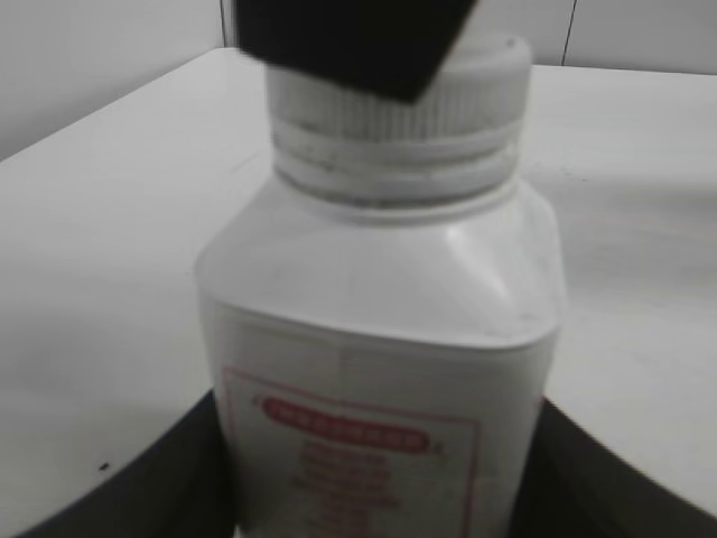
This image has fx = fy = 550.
(1) Is point <87, 98> less than 1.1 meters from the camera? Return JSON.
Solution: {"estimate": true}
(2) I'm trying to tell which is farther from the camera, point <102, 365> or point <553, 46>. Return JSON.
Solution: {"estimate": "point <553, 46>"}
(3) As seen in the photo, which lies farther from the camera: point <177, 290> or point <671, 442>? Return JSON.
Solution: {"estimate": "point <177, 290>"}
